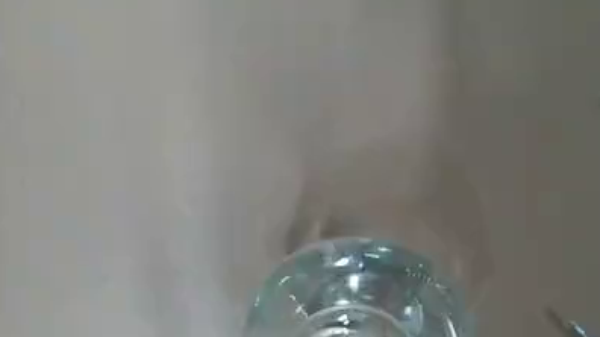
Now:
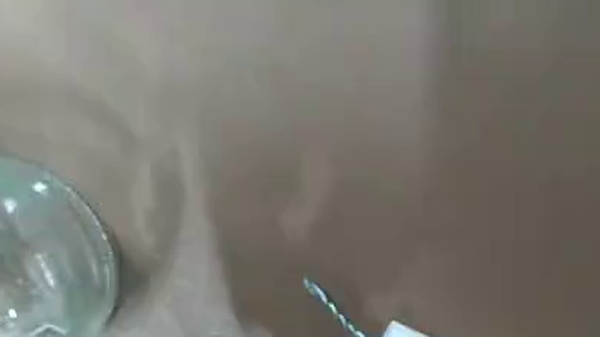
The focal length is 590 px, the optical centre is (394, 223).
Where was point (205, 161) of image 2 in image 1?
[502, 247]
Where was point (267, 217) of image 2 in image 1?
[539, 282]
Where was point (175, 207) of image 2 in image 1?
[478, 277]
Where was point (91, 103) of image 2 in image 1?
[431, 212]
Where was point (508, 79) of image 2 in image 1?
out of view
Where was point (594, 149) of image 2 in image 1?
out of view
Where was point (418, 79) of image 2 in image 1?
out of view
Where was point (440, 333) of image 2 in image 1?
out of view
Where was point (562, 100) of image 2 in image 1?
out of view
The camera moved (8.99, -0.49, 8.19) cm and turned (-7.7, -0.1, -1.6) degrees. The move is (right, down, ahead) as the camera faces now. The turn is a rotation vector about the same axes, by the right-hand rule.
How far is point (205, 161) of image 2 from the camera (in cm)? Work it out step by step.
Same point in image 1: (502, 247)
Lens distortion: small
Without the rotation = (502, 247) rotated by (7.7, 0.1, 1.6) degrees = (504, 171)
Parallax in x = 504 - 205 = 299 px
Pixels from centre = 504 - 394 = 110 px
Depth = (focal length × move right - pixels from centre × move ahead) / parallax = (590 × 8.99 - 110 × 8.19) / 299 = (5304.1 - 900.9) / 299 = 4403.2 / 299 = 14.7 cm
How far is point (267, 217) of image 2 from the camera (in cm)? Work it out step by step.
Same point in image 1: (539, 282)
Lens distortion: small
Without the rotation = (539, 282) rotated by (7.7, 0.1, 1.6) degrees = (539, 207)
Parallax in x = 539 - 267 = 272 px
Pixels from centre = 539 - 394 = 145 px
Depth = (focal length × move right - pixels from centre × move ahead) / parallax = (590 × 8.99 - 145 × 8.19) / 272 = (5304.1 - 1187.55) / 272 = 4116.55 / 272 = 15.1 cm
